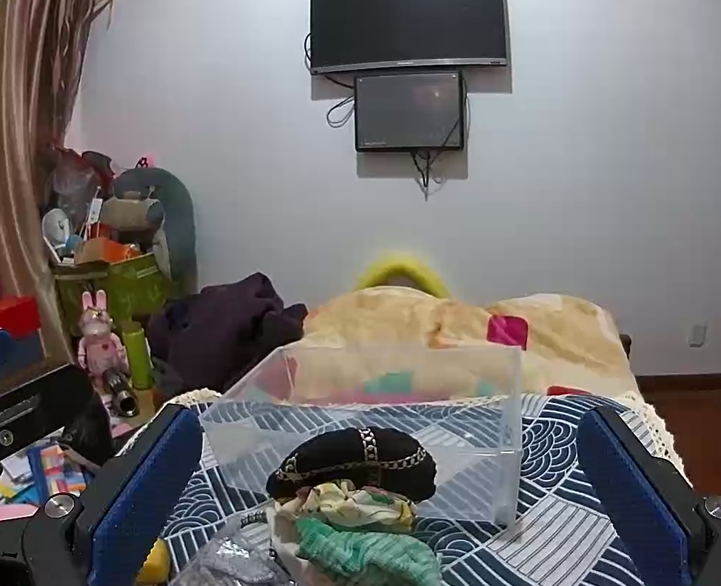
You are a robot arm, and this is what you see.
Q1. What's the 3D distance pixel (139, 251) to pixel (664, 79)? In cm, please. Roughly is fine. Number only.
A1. 221

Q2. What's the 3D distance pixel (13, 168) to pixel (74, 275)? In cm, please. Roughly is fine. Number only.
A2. 57

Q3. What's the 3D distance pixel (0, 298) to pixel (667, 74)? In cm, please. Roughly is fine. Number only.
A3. 280

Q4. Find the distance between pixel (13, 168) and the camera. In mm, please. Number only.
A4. 1424

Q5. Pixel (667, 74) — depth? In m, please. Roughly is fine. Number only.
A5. 1.27

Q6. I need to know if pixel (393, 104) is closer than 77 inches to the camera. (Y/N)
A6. Y

